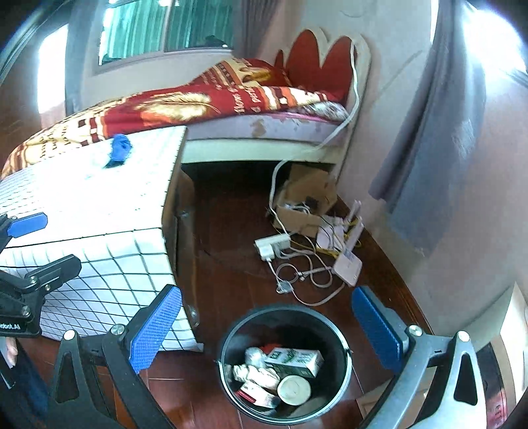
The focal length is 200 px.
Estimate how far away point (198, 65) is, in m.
1.443
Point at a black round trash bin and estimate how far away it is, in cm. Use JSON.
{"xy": [343, 350], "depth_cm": 31.2}
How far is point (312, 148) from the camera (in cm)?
85.7
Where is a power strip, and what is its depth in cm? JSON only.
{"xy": [272, 246], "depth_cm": 76.4}
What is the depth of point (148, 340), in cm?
6.8
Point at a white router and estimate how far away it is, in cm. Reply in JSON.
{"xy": [346, 266], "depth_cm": 73.3}
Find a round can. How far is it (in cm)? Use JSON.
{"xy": [294, 391], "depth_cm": 32.3}
